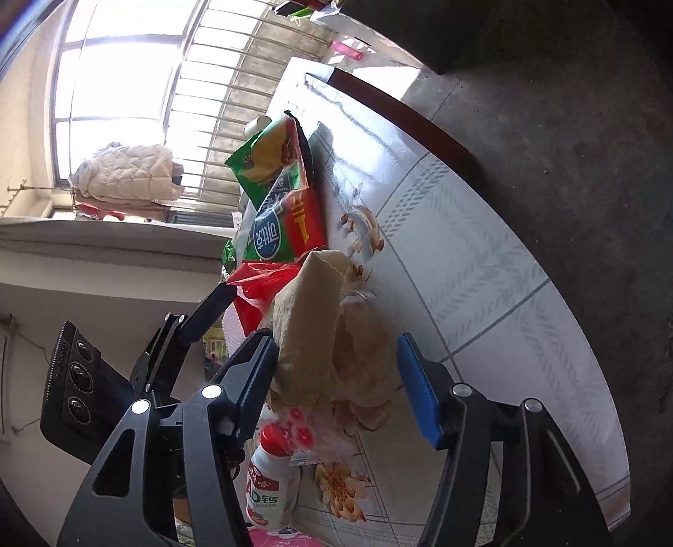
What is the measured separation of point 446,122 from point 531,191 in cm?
35.3

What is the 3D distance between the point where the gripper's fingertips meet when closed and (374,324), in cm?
2.9

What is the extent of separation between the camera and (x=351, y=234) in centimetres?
17.6

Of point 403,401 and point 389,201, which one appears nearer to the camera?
point 403,401

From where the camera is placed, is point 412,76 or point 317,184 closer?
point 317,184

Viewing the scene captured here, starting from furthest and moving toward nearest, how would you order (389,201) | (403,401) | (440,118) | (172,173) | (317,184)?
(172,173), (440,118), (317,184), (389,201), (403,401)

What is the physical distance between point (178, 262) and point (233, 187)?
4.235ft

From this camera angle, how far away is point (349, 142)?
18.7cm

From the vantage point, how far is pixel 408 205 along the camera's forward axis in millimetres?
131

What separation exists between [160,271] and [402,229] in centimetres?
147.5

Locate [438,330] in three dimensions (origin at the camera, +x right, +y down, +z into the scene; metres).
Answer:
(0.046, 0.024, 0.108)

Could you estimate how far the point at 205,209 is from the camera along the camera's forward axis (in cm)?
231.2

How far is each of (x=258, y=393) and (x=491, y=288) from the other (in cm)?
9.6

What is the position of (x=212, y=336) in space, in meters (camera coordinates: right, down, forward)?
(-0.163, 0.079, 0.311)

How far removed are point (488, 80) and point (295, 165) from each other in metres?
0.676

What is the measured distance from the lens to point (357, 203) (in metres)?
0.172

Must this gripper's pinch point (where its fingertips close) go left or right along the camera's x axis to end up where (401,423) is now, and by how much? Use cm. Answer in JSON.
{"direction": "right", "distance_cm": 3.5}

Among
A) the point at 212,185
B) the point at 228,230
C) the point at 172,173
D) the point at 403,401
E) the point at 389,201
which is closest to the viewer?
the point at 403,401

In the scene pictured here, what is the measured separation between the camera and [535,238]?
430mm

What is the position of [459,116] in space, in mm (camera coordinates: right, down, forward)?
(360, -465, 584)

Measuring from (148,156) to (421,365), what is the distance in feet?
7.026

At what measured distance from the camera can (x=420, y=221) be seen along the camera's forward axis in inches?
4.84

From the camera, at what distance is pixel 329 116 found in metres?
0.224

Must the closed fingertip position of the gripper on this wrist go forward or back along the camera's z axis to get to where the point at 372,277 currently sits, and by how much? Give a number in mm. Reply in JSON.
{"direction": "forward", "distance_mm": 24}

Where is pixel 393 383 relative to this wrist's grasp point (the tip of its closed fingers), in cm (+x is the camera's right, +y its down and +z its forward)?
(3.1, 2.2, 0.1)

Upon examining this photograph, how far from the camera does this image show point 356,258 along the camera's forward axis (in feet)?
0.551

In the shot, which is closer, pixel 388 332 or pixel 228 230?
pixel 388 332
